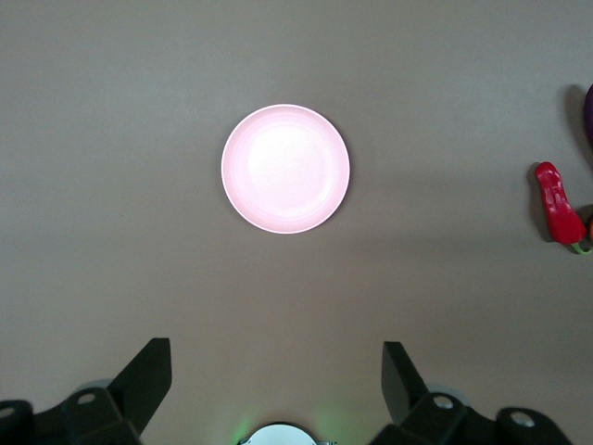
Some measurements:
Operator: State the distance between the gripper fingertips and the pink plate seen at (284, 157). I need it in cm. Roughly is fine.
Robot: 43 cm
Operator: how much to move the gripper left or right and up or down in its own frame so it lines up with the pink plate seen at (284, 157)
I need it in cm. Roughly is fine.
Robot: left 1 cm and up 13 cm
